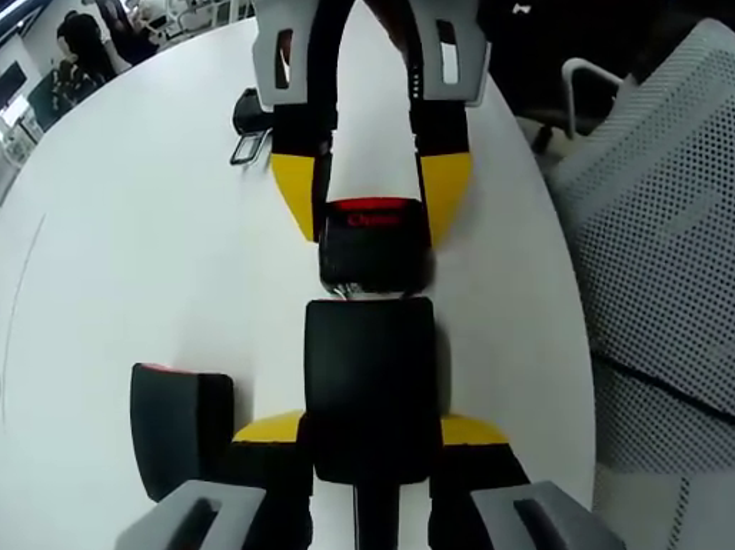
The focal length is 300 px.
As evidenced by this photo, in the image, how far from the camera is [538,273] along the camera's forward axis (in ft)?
0.486

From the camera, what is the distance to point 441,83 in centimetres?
10.0

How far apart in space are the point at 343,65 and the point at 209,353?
0.902 feet

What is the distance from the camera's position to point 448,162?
0.116 metres

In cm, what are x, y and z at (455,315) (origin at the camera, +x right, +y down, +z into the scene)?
(4.3, 2.0, 14.3)

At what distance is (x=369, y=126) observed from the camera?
0.201 m

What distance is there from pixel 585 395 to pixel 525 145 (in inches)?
6.81

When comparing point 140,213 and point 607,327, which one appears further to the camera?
point 140,213

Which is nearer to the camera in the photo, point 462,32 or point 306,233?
point 462,32

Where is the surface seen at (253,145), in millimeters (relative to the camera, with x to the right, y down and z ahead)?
(-84, -96, 199)

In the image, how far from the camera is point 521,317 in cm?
14.0

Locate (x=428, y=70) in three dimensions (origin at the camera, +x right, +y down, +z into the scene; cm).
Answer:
(2.4, -7.9, 9.7)

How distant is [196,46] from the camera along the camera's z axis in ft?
1.116

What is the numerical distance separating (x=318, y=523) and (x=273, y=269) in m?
0.135

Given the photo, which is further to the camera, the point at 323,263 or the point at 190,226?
the point at 190,226

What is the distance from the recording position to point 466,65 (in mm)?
93

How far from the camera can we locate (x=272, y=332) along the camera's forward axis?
146mm

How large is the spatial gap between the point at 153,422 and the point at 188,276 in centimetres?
9.1

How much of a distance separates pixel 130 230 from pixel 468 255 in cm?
24.1

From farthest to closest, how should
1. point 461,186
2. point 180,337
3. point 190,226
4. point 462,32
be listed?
point 190,226, point 180,337, point 461,186, point 462,32

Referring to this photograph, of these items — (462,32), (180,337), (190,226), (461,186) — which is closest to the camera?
(462,32)

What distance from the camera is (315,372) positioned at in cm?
10.9

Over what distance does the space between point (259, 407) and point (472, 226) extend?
148 millimetres
